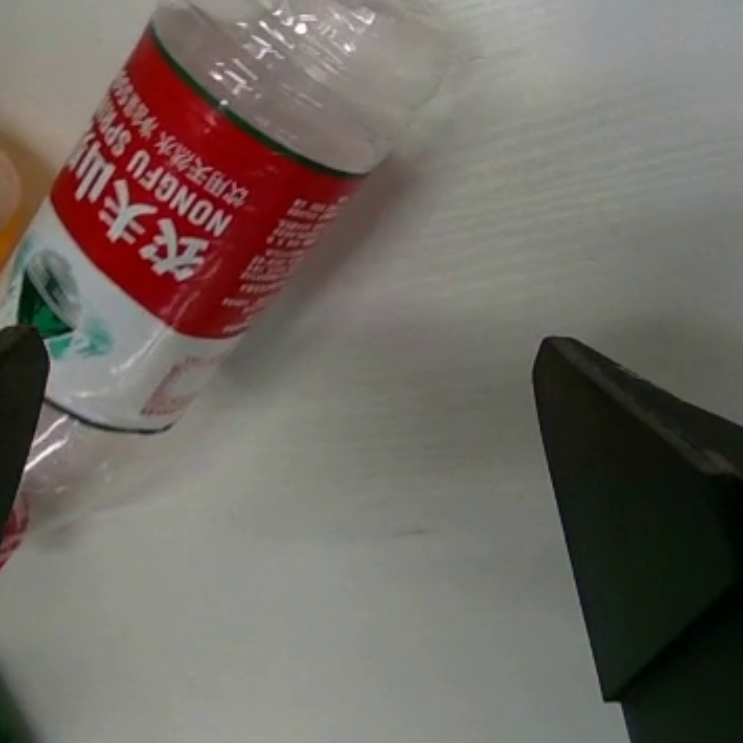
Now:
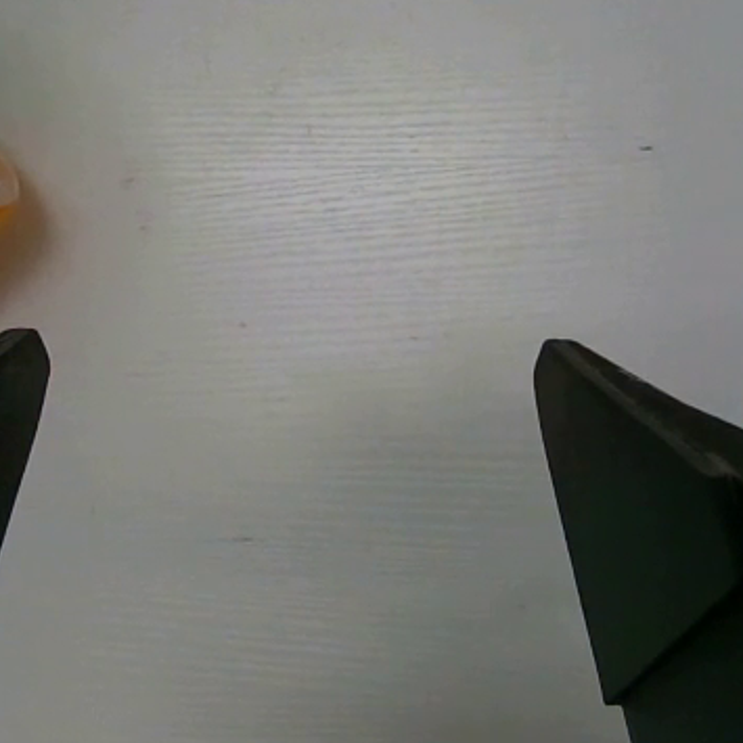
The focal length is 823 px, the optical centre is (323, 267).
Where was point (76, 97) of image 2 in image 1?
[51, 17]
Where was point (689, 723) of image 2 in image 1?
on the gripper
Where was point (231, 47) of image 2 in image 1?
out of view
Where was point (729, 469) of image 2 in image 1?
on the gripper
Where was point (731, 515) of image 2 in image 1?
on the gripper
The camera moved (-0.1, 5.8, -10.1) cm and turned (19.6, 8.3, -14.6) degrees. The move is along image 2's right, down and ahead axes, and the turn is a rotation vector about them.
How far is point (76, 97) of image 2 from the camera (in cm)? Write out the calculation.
In image 1: (51, 17)
Lens distortion: small
With the camera's turn undone = (51, 17) rotated by (-19.6, -8.3, 14.6) degrees = (-30, 223)
Disparity in y = 223 - 97 = 126 px
Pixels from centre = 223 - 267 = -44 px
Depth = (focal length × move down - pixels from centre × move ahead) / disparity = (823 × 5.8 - (-44) × (-10.1)) / 126 = (4773.4 - 444.4) / 126 = 4329 / 126 = 34.4 cm
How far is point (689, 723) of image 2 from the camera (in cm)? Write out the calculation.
In image 1: it moves with the camera, so can't triangulate
Depth by eye ≈ 8.8 cm
